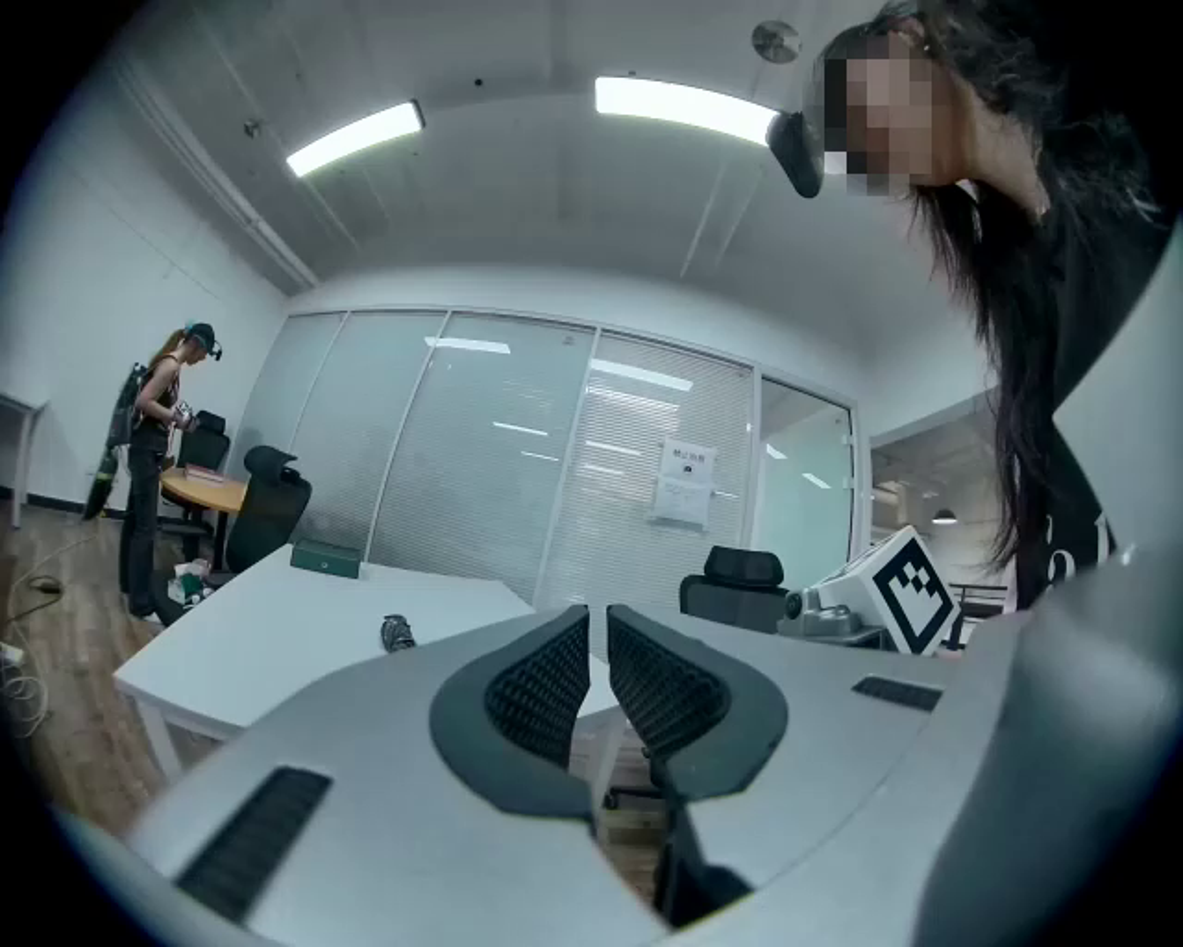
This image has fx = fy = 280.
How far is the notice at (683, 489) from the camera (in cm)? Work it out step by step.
Actual span ≈ 43.8 cm
Edges: (678, 519), (692, 445)
Span in the image = √((692 − 678)² + (519 − 445)²) = 75 px
Distance = focal length × actual span / span in the image = 280 × 43.8 / 75 = 163.5 cm
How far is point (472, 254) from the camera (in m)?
1.779
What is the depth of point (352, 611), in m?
0.566
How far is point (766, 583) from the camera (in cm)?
104.1
